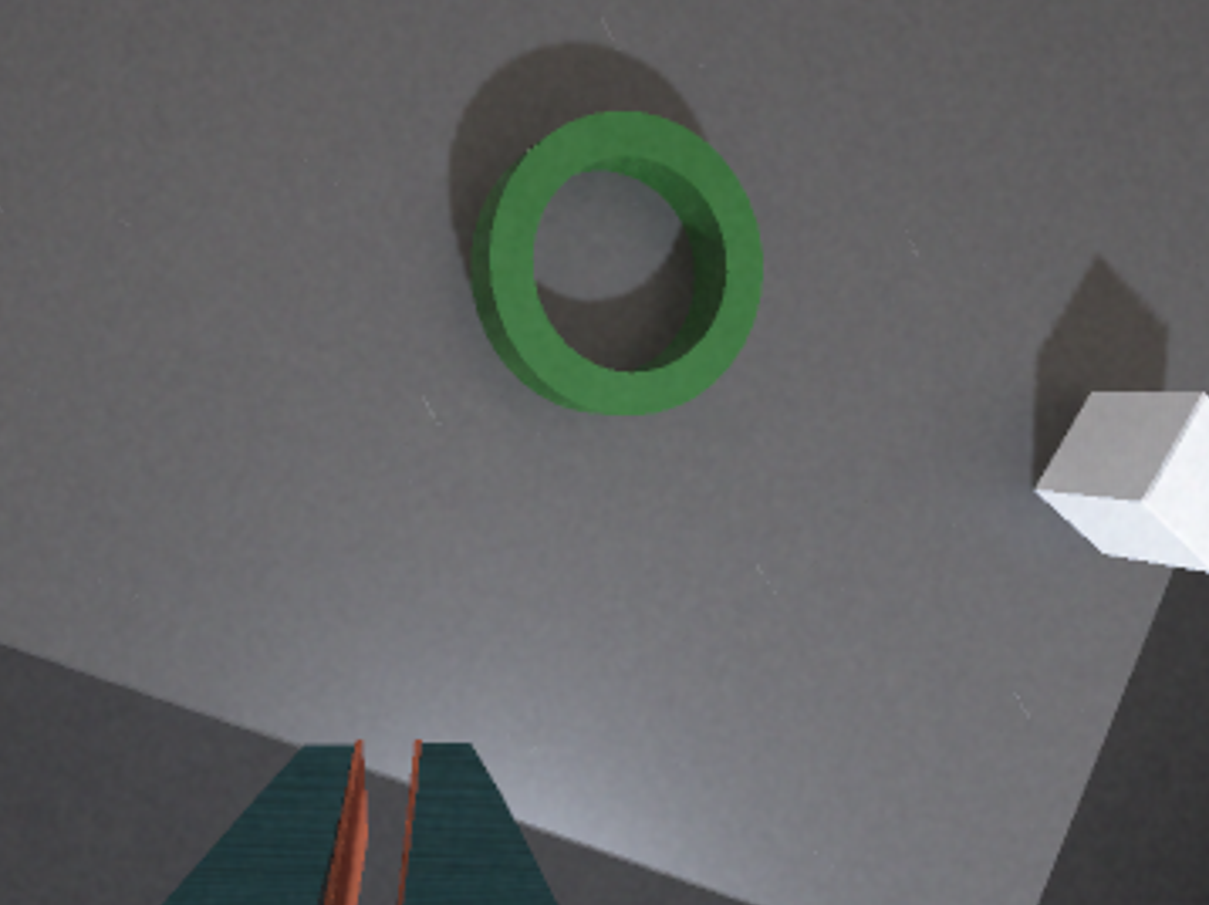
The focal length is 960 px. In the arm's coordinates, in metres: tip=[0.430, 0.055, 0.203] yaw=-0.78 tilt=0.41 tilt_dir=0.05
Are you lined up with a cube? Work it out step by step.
Cube: at (1156, 477)
Where the gripper would land: (257, 521)
Offset right in the picture ≈ 0.350 m
Offset up in the picture ≈ 0.012 m
Picture right, in the arm's axes = (cos(yaw), sin(yaw)) = (cos(-0.78), sin(-0.78)) = (0.711, -0.703)
Picture up, in the arm's axes = (-sin(yaw), cos(yaw)) = (0.703, 0.711)
Move = offset right × picture right + offset up × picture up = 0.350 × (0.711, -0.703) + 0.012 × (0.703, 0.711) = (0.257, -0.238) m
Goal = tip + move = (0.430, 0.055) + (0.257, -0.238) = (0.687, -0.183) m
Distance to move = √(0.257² + (-0.238)²) = 0.350 m
Lined up (within 0.02 m)? 0.350 ≥ 0.02, so no
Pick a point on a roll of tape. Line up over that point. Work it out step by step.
Roll of tape: at (707, 234)
Where the gripper would land: (257, 521)
Offset right in the picture ≈ 0.164 m
Offset up in the picture ≈ 0.104 m
Picture right, in the arm's axes = (cos(yaw), sin(yaw)) = (cos(-0.78), sin(-0.78)) = (0.711, -0.703)
Picture up, in the arm's axes = (-sin(yaw), cos(yaw)) = (0.703, 0.711)
Move = offset right × picture right + offset up × picture up = 0.164 × (0.711, -0.703) + 0.104 × (0.703, 0.711) = (0.190, -0.041) m
Goal = tip + move = (0.430, 0.055) + (0.190, -0.041) = (0.620, 0.014) m
Distance to move = √(0.190² + (-0.041)²) = 0.194 m
Already lined up (within 0.02 m)? 0.194 ≥ 0.02, so no
